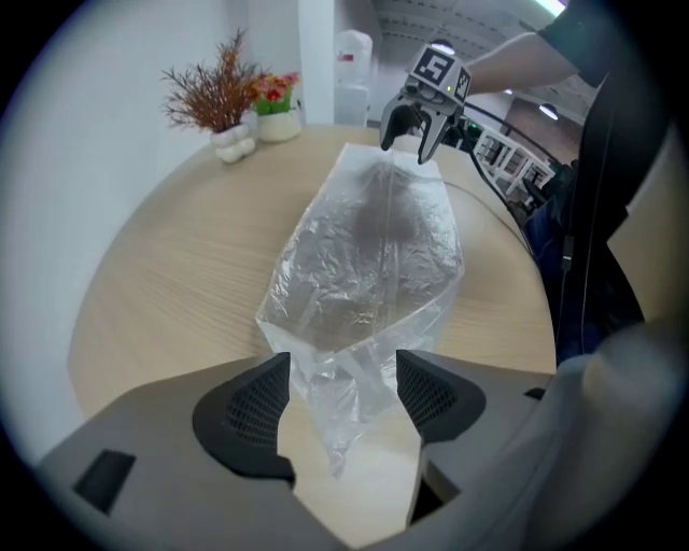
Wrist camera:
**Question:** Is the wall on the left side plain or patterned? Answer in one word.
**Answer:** Plain

**Question:** Say the depth of the bag seen at (361, 268). In m, please. Leave out the unit.
**Answer:** 0.184

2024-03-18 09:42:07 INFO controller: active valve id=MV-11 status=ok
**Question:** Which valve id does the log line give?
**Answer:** MV-11

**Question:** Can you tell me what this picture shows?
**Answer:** A gripper's jaws are near a clear plastic bag lying on a light wood-look table, with another gripper at the far end and two potted plants behind.

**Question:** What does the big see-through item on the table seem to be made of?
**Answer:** It seems to be made of thin, clear plastic.

